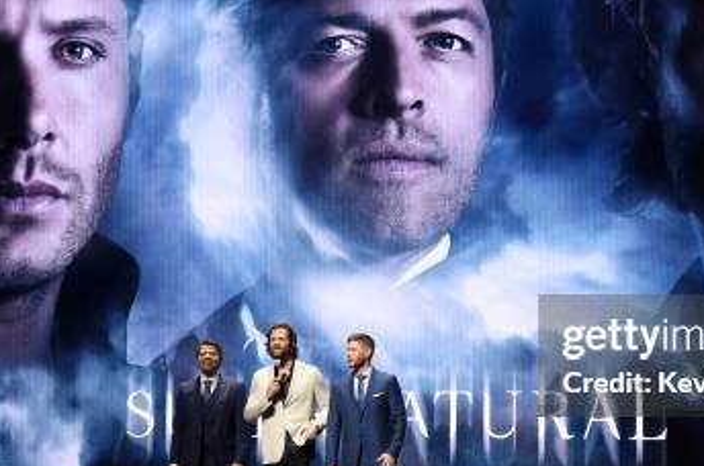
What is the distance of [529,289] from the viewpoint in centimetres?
1061

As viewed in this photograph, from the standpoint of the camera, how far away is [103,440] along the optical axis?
11.2 metres

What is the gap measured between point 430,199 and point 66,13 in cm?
244

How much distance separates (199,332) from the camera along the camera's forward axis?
36.4 ft

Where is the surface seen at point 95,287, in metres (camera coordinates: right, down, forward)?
(-1.48, 0.31, 11.34)

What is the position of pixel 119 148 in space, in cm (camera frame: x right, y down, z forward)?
(-134, -49, 1132)

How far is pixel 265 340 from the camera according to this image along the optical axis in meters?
11.0

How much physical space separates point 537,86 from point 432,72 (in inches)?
23.4

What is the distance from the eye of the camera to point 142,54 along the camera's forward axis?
11.3m

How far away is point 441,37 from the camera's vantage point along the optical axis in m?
10.8

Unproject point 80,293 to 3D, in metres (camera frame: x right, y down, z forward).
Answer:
(-1.57, 0.35, 11.36)

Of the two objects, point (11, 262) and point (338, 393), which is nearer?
point (338, 393)

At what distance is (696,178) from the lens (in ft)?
33.9

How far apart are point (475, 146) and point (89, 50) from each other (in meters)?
2.37

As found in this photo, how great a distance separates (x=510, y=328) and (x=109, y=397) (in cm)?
236

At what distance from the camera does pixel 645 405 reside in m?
10.4

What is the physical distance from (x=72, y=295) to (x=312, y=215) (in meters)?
1.53

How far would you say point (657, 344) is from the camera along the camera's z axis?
10396mm

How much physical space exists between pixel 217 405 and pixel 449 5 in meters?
2.60
